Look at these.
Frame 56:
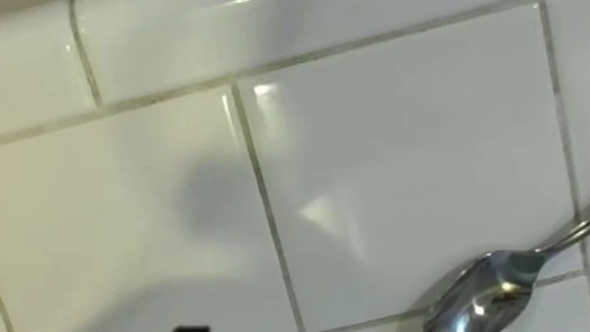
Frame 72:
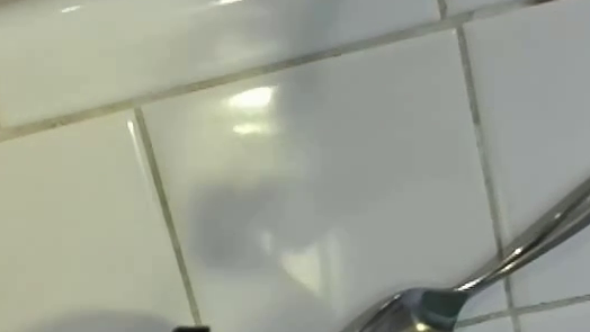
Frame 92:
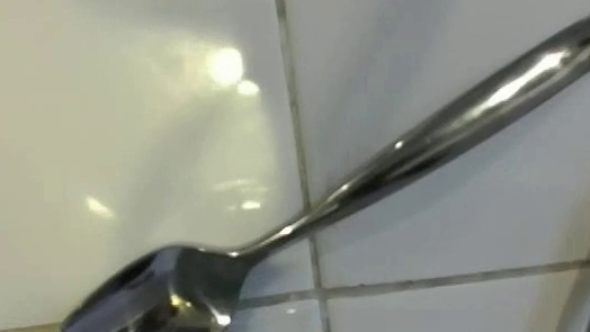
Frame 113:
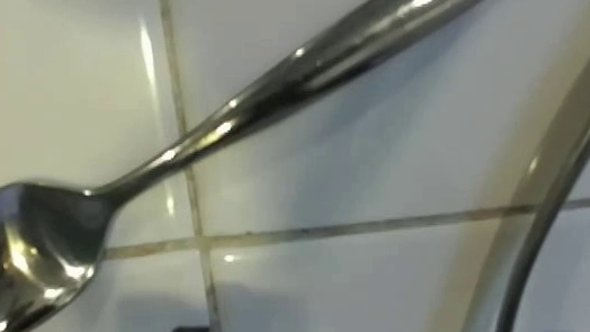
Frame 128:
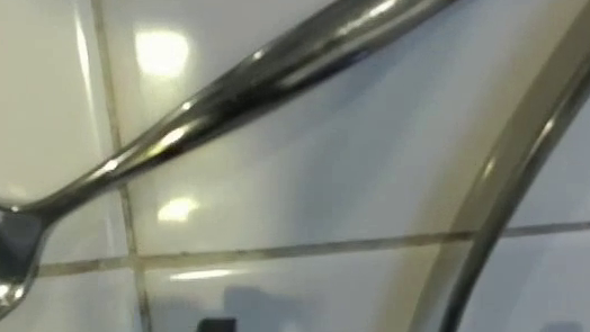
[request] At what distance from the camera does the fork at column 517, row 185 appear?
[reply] 17.9 cm.
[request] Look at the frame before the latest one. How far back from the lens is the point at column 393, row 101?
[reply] Somewhere near 18.2 cm.
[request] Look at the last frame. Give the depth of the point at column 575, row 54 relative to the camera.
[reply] Close to 17.6 cm.
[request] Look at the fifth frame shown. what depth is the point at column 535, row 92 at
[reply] I'd estimate 17.8 cm.
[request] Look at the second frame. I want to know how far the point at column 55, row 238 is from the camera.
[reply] Somewhere near 29.8 cm.
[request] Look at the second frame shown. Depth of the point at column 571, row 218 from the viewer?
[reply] I'd say 29.0 cm.
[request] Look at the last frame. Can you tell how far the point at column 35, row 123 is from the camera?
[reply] Close to 17.7 cm.
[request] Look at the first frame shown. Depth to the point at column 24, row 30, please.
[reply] Looks like 30.5 cm.
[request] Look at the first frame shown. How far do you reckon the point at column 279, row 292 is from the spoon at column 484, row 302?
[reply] Estimated: 7.8 cm.
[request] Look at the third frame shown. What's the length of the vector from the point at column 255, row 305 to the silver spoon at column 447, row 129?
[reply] 6.8 cm
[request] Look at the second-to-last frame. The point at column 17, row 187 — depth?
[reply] Looks like 17.7 cm.
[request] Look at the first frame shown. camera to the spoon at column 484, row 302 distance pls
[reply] Around 30.2 cm.
